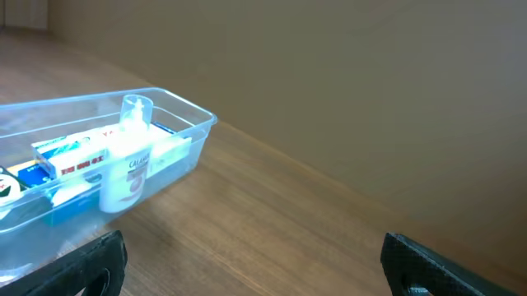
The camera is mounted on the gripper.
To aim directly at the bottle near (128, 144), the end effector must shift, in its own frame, down.
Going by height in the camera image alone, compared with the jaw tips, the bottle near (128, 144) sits higher.
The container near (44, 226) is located 9.1 inches from the end effector's fingertips.
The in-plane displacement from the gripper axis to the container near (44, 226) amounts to 7.3 inches left and 3.4 inches down.
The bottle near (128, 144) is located 9.8 inches from the end effector's fingertips.
